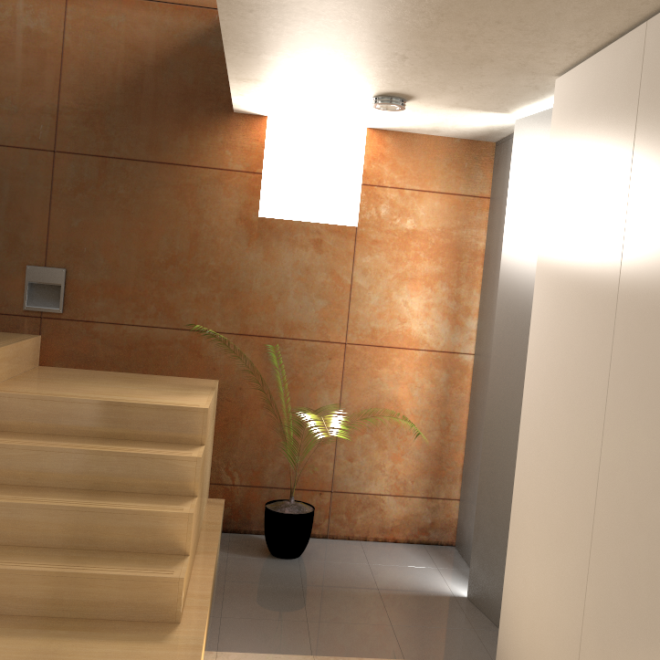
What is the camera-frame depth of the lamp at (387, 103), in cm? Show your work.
Edges: (373, 102), (405, 104)
Physical size across the line of sight ~ 16.2 cm
Size in pixels = sqrt((405 - 373)**2 + (104 - 102)**2) = 32 px
Focal length ~ 810 px
Depth = focal length * physical size / size in pixels = 810 * 16.2 / 32 = 410.1 cm
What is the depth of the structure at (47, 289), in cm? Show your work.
Edges: (46, 267), (42, 311)
Physical size across the line of sight ~ 26.3 cm
Size in pixels = sqrt((46 - 42)**2 + (311 - 267)**2) = 44 px
Depth = focal length * physical size / size in pixels = 810 * 26.3 / 44 = 484.2 cm
